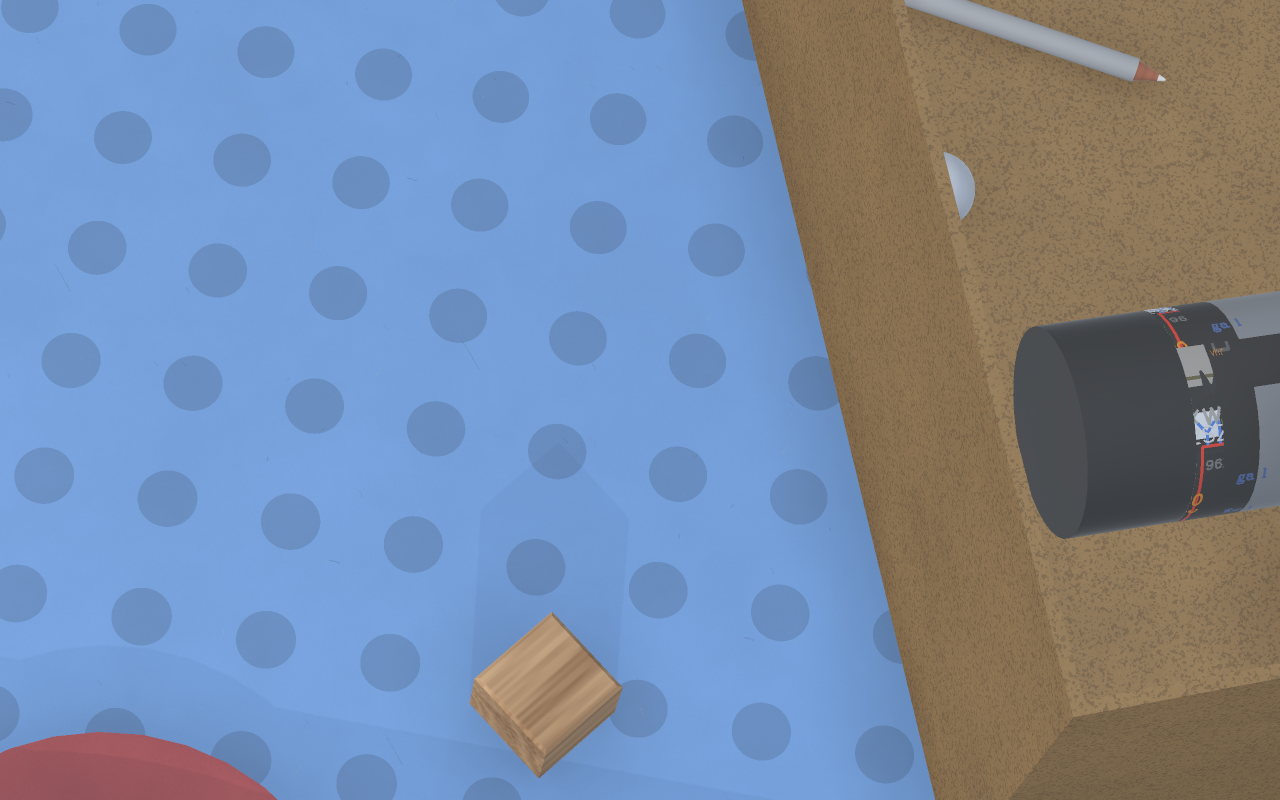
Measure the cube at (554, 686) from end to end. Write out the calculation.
Real size ≈ 4.6 cm
Opposite edges: (499, 735), (590, 654)
Apparent size = √((590 - 499)² + (735 - 654)²) = 122 px
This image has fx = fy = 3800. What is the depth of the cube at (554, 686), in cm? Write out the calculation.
Distance = focal length × real size / apparent size = 3800 × 4.6 / 122 = 143.3 cm
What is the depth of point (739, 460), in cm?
142.2
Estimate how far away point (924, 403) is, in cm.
129.6
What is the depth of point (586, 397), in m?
1.43
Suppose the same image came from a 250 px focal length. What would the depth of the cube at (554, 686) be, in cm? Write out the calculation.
Distance = focal length × real size / apparent size = 250 × 4.6 / 122 = 9.4 cm
